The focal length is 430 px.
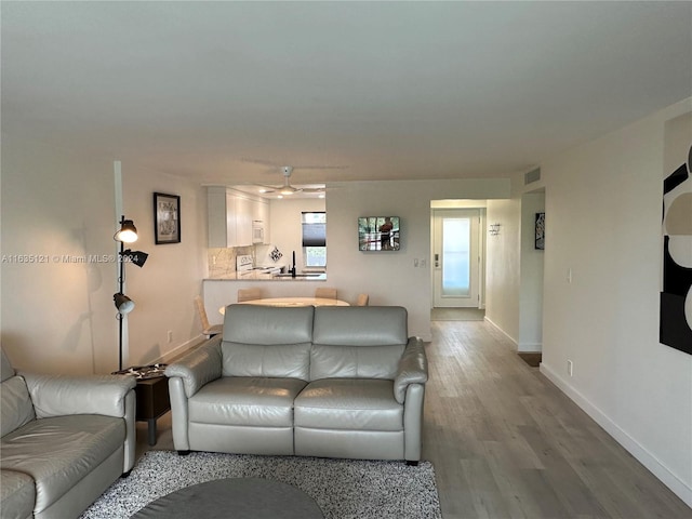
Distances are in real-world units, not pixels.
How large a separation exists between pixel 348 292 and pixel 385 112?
156 inches

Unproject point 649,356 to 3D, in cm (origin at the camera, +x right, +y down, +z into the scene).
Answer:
(207, 66, 291)

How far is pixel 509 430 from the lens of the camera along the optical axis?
11.2ft

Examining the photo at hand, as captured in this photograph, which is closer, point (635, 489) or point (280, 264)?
point (635, 489)

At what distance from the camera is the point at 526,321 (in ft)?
18.7

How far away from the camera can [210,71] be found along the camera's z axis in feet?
6.78

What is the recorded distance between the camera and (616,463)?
2.94 m

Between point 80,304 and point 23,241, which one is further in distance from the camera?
point 80,304

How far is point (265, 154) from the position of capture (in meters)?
4.12

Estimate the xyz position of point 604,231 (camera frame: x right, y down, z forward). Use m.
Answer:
(2.12, -0.23, 3.48)

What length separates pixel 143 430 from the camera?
3465 millimetres

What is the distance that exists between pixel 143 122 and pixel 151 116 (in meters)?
0.22

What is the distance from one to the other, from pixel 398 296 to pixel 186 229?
3205 mm

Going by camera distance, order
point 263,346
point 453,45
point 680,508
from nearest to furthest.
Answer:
point 453,45 → point 680,508 → point 263,346

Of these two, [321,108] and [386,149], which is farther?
[386,149]

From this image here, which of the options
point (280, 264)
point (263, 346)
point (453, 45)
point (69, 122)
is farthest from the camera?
point (280, 264)

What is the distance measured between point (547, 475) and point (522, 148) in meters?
2.78

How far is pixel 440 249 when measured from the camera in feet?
30.1

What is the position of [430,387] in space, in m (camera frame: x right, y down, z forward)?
(0.88, 1.33, 4.41)

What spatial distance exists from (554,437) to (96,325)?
4205mm

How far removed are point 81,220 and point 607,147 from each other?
4659mm

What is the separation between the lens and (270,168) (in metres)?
4.97

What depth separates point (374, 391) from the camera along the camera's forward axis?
118 inches
